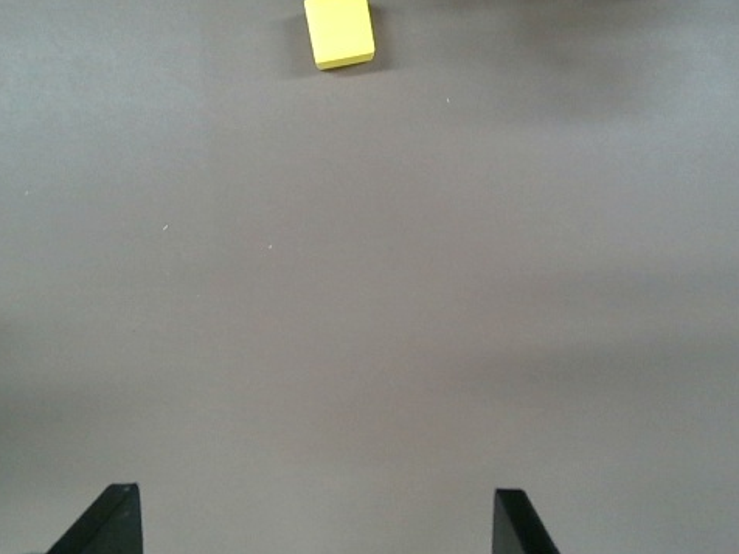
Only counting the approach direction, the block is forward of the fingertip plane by 343 millimeters.
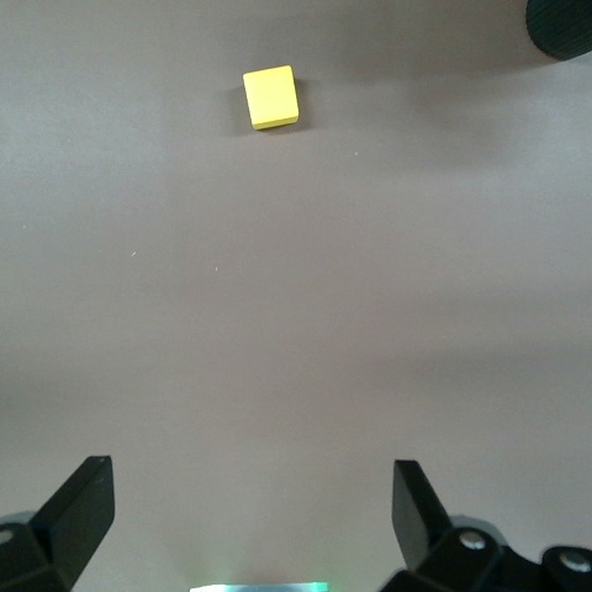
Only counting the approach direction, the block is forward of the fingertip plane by 348 millimeters.
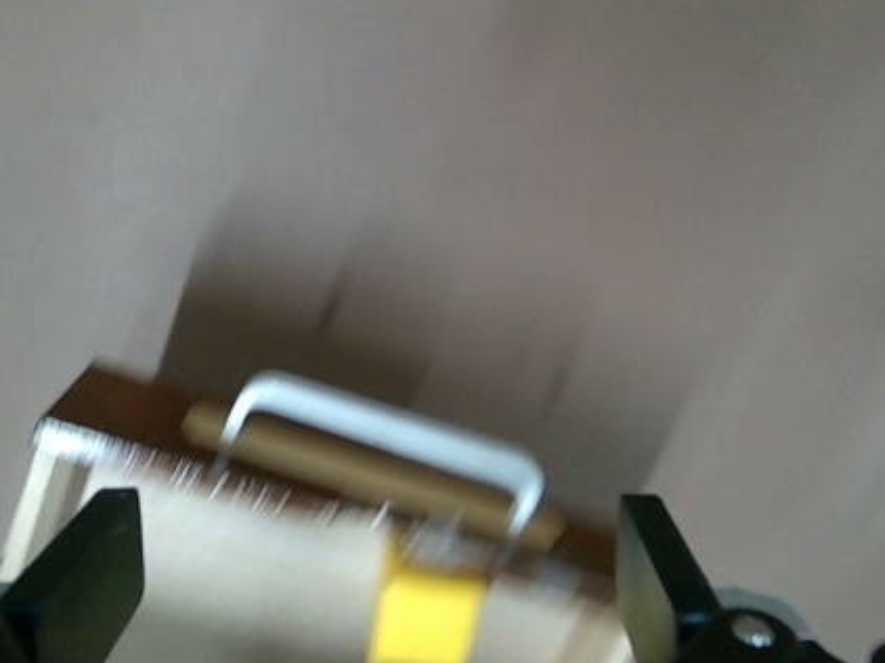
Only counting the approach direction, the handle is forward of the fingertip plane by 258 millimeters.
